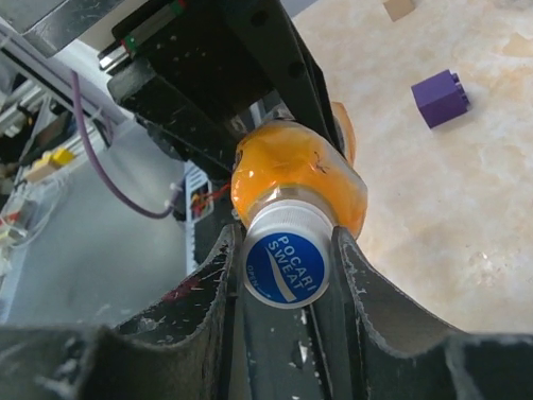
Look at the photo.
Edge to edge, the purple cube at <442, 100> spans 41 mm.
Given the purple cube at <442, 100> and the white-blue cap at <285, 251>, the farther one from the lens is the purple cube.
